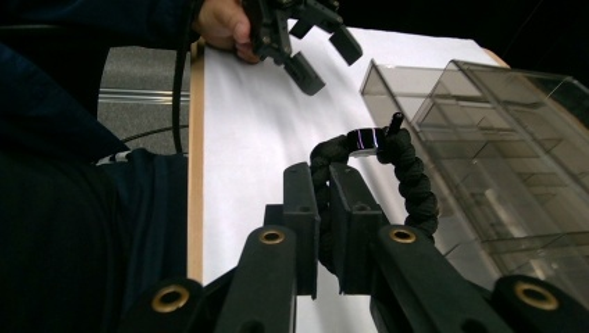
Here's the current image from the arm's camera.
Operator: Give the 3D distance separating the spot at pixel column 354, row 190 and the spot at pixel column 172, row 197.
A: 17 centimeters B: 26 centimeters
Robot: B
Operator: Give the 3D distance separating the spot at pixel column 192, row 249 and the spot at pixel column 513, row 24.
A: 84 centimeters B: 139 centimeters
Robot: B
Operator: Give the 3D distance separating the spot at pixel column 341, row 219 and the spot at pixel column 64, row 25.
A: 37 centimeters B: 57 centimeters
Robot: A
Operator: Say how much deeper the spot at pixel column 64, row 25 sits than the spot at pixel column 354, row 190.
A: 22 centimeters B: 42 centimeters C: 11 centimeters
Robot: A
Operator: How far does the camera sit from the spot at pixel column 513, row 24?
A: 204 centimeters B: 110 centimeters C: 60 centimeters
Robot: B
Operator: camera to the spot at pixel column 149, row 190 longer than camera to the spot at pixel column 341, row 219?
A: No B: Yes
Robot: B
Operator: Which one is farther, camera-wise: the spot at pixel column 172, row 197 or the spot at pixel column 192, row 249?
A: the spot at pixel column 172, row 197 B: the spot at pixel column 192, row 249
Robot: A
